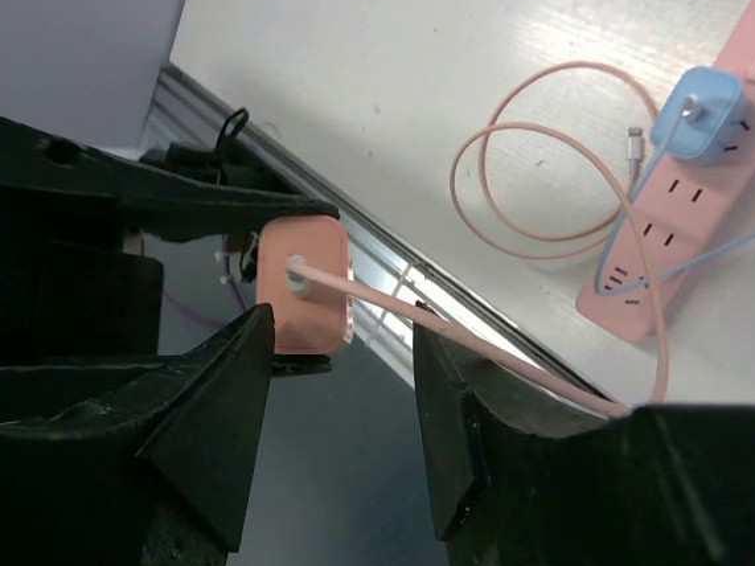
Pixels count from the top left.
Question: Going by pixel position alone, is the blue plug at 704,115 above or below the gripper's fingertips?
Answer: In the picture, the blue plug at 704,115 is above the gripper's fingertips.

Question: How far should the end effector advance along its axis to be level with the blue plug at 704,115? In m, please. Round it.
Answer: Depth-wise, along the approach, the blue plug at 704,115 lies in front of the fingers by 0.13 metres.

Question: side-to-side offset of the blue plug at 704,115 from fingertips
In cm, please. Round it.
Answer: To be in line with the blue plug at 704,115, the fingertips should slide 17 centimetres right.

